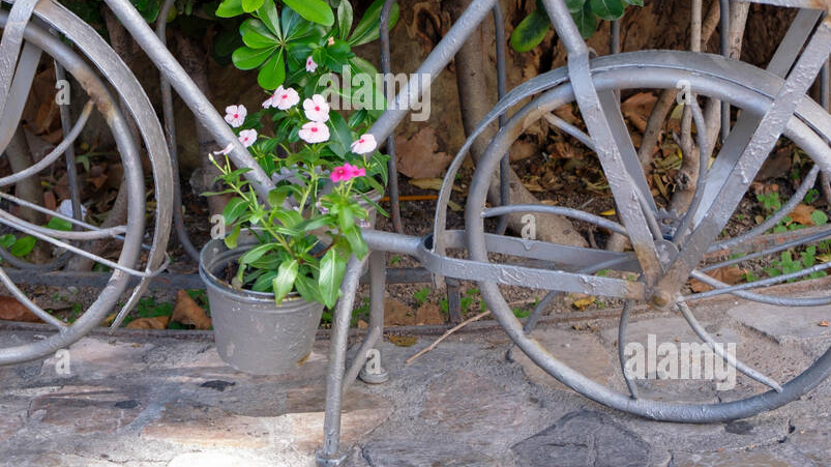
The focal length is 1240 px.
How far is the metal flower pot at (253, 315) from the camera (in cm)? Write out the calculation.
Edge pixels: (245, 235), (245, 373)
True span: about 32.4 cm
Span in pixels = 373 - 235 = 138 px
Distance from the camera = focal length * true span / span in pixels = 1240 * 32.4 / 138 = 291.1 cm
